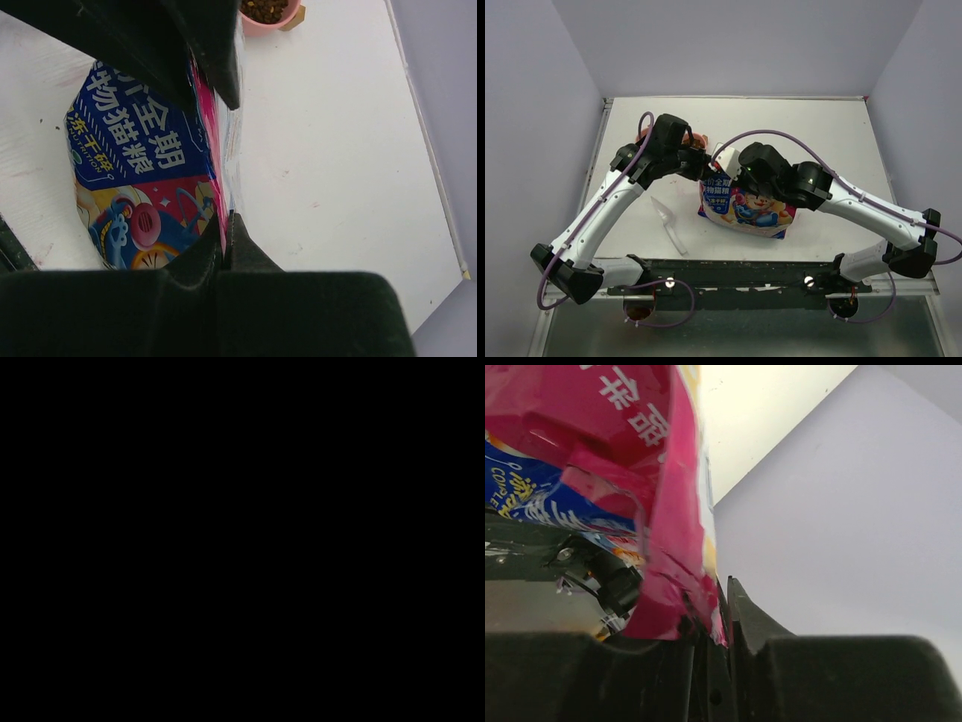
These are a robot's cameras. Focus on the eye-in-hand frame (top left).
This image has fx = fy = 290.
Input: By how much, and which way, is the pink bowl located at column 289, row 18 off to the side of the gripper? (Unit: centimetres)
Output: 7.8 cm to the right, approximately.
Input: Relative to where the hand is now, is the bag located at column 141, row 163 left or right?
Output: Looks like left.
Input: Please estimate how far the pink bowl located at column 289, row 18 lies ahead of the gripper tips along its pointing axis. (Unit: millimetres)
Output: The pink bowl located at column 289, row 18 is 355 mm ahead.
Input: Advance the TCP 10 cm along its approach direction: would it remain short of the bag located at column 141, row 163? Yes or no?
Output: No.
